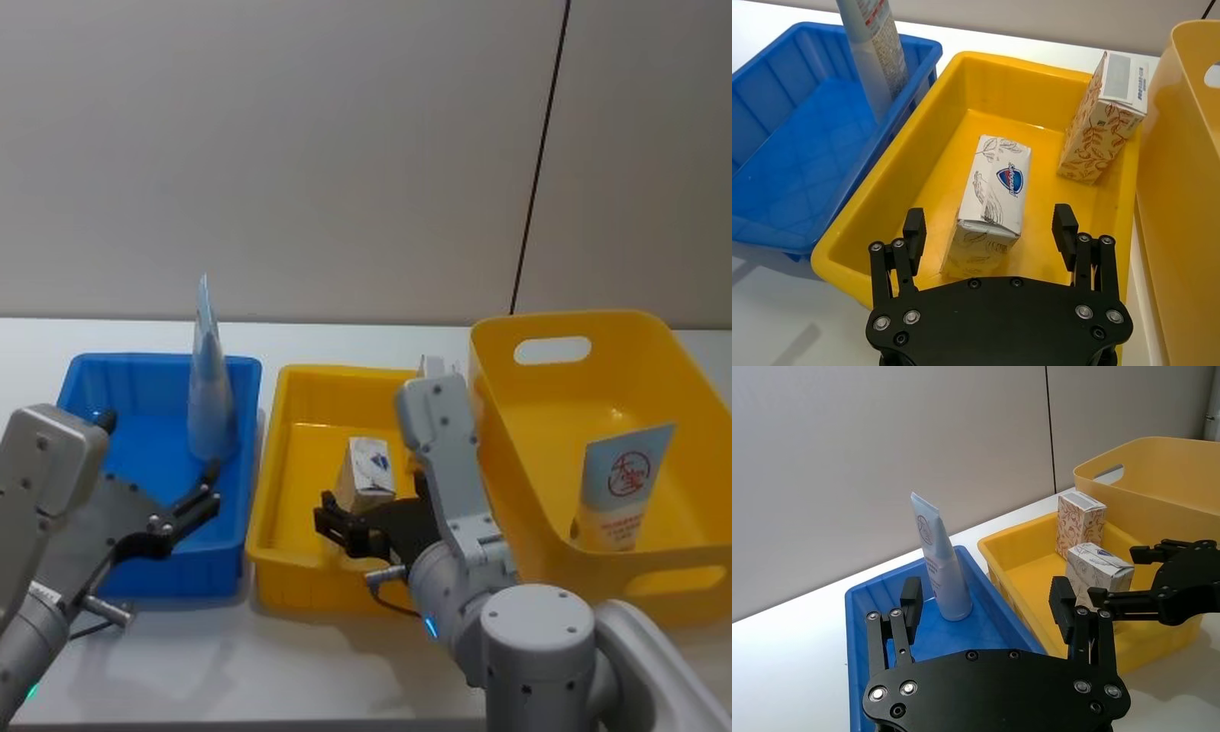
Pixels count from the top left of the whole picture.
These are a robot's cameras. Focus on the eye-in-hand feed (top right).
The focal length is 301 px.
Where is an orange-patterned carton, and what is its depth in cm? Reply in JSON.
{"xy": [1105, 118], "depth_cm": 20.9}
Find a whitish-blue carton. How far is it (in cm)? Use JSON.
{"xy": [995, 194], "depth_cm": 15.3}
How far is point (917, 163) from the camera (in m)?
0.248
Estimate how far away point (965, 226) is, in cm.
14.7
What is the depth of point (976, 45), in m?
0.393
